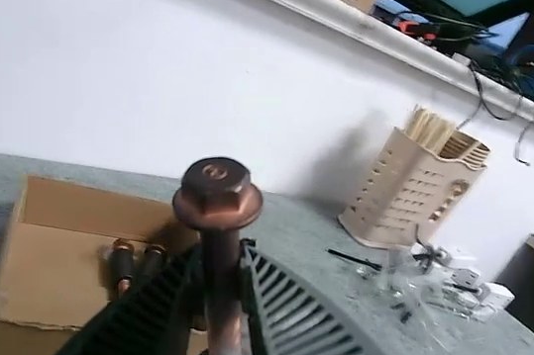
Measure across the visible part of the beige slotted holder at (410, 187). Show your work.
Actual size ≈ 12.5 cm
Edge pixels: (373, 162), (450, 212)
Apparent size = sqrt((450 - 373)^2 + (212 - 162)^2) = 92 px
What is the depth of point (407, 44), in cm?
53.0
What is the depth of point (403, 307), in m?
0.490
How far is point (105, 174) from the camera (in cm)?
49.2
